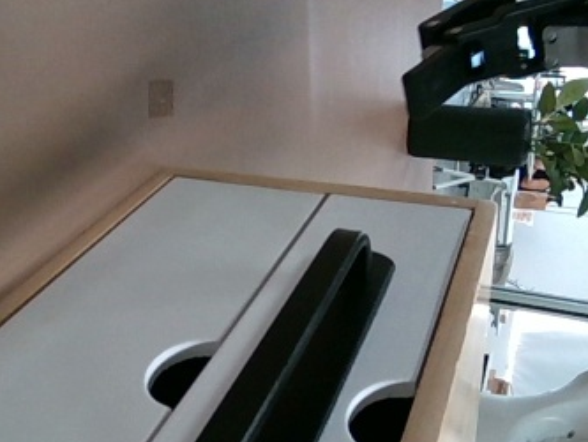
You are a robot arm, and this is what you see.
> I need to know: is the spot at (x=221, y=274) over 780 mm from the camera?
Nope
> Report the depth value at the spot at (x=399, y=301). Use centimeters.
Roughly 30.6 cm.
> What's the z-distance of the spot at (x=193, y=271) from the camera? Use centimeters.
The depth is 33.3 cm.
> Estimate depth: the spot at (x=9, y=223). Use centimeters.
Approximately 31.1 cm.
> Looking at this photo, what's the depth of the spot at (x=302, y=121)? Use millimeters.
It's about 675 mm away.
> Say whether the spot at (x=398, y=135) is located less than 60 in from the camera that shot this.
Yep
